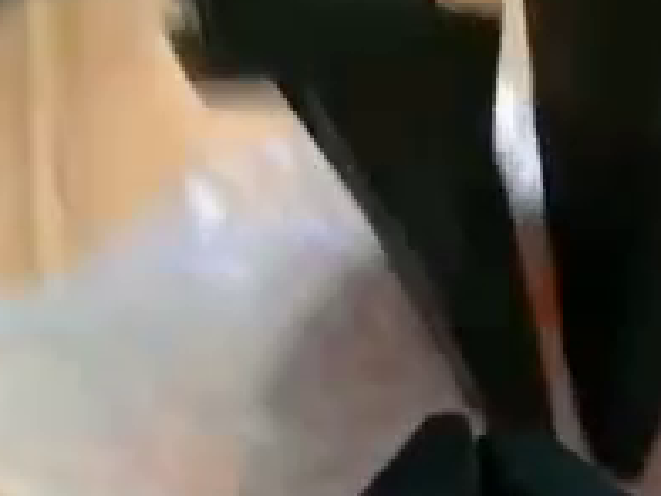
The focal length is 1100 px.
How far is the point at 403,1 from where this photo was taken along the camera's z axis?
0.104m

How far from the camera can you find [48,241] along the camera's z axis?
277mm

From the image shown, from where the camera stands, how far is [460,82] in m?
0.111

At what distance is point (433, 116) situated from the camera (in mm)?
113

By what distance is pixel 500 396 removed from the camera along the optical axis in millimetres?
135

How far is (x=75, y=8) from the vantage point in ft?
1.003

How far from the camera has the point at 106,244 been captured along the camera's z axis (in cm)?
27.5

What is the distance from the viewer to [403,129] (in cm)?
11.3

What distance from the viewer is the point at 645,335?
13.3 cm
